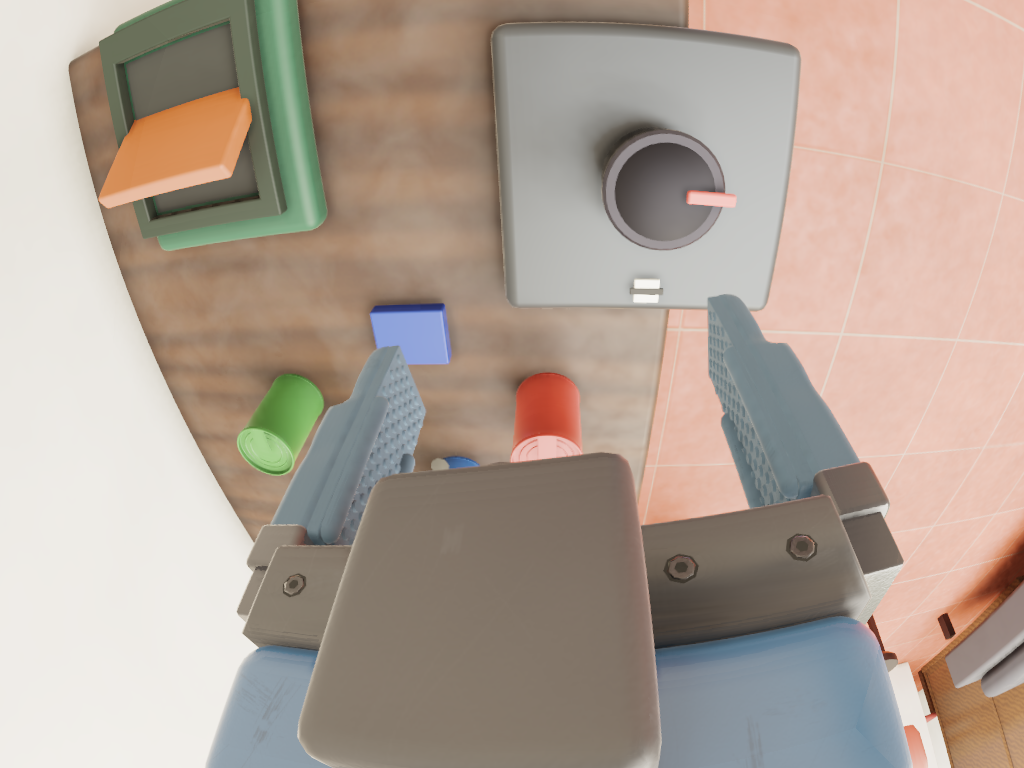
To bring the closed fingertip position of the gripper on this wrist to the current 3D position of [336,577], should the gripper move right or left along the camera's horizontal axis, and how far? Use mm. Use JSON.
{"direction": "left", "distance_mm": 42}

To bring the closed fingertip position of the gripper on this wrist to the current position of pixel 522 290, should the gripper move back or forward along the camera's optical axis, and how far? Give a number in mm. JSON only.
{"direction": "forward", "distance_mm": 195}

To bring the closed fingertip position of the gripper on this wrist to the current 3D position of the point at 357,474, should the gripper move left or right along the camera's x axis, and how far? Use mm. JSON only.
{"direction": "left", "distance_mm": 50}

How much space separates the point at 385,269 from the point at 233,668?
566 millimetres

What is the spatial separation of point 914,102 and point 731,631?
1.42 meters

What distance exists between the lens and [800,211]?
1047mm

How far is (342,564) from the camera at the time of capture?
7.7cm

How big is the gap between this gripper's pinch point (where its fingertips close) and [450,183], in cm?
23.2

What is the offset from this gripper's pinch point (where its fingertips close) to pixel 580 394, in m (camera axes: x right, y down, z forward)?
(0.046, 0.017, 0.283)

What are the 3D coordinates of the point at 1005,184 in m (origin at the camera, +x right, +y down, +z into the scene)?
(1.410, -0.570, 0.880)

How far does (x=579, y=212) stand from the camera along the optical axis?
0.32 m

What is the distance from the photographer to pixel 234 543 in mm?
585

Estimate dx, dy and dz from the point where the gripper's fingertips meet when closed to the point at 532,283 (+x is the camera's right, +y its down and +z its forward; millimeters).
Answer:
(0, -62, 192)

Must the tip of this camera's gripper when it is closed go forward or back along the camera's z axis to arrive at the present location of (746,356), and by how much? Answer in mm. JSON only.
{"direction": "back", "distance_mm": 44}

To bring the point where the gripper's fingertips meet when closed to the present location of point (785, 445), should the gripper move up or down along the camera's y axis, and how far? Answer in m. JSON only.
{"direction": "down", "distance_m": 0.020}

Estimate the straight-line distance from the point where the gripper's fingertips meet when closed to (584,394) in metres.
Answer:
0.29

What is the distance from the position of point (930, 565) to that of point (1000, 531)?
0.51m

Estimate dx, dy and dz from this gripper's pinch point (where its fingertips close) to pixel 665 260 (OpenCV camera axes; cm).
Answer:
(9.1, -7.6, 17.4)

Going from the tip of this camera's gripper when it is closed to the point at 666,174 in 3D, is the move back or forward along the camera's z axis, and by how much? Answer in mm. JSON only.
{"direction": "forward", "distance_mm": 100}

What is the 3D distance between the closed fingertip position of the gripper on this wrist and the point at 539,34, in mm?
218
